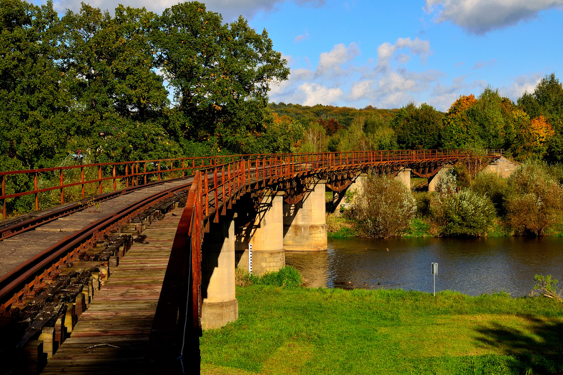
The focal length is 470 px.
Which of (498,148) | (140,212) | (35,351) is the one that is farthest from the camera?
(498,148)

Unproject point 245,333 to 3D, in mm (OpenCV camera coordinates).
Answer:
(-1340, 5495, 17502)

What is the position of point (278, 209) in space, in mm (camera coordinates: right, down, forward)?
(-166, 1406, 30038)

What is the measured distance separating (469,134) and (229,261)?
199 feet

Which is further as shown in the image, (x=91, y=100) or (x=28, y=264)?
(x=91, y=100)

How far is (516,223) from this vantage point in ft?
149

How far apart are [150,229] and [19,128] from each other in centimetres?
2462

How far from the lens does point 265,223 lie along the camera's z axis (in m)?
30.1

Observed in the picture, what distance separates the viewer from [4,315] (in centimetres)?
510

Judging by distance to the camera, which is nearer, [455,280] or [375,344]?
[375,344]

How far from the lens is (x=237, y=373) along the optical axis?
46.1 feet

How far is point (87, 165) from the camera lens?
50.3 ft

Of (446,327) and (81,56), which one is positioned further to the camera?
(81,56)

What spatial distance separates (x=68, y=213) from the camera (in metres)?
12.7

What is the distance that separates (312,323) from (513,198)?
3513cm

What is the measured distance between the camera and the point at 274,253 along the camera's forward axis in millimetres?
29673

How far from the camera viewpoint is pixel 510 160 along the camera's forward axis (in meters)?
63.6

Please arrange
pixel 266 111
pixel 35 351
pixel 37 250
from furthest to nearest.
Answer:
pixel 266 111, pixel 37 250, pixel 35 351

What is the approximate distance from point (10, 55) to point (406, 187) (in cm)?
3906

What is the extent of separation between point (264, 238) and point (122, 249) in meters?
22.2

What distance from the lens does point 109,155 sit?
3315cm

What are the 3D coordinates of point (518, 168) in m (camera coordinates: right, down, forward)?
(25.07, -2.00, 49.63)

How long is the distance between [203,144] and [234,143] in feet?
9.22
